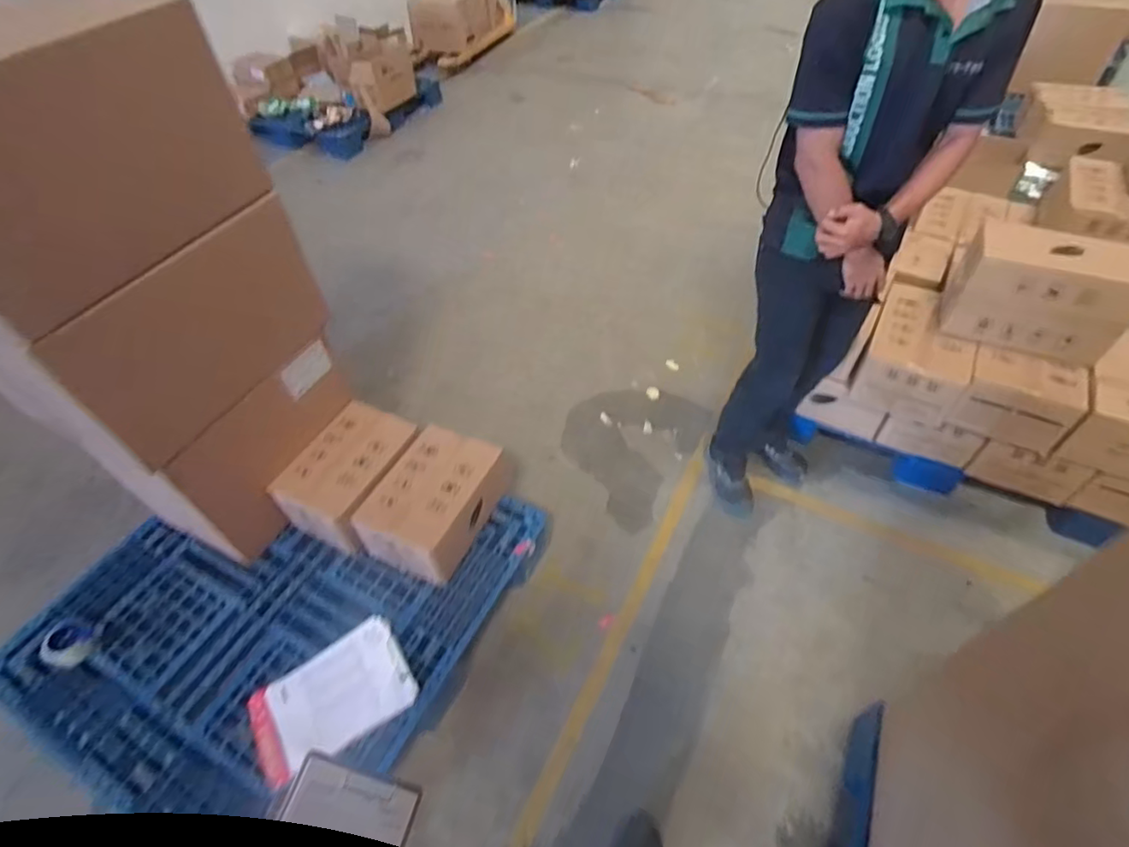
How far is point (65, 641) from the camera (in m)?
1.358
